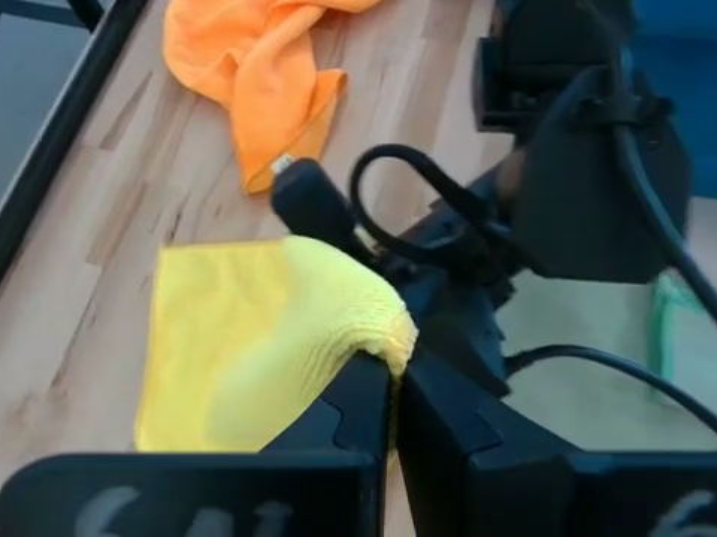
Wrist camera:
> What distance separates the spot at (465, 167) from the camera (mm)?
443mm
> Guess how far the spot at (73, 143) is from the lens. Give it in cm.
49cm
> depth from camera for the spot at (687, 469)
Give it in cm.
4cm
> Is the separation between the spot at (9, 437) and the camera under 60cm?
yes
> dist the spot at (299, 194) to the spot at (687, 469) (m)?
0.20m
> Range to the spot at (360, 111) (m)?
0.47m
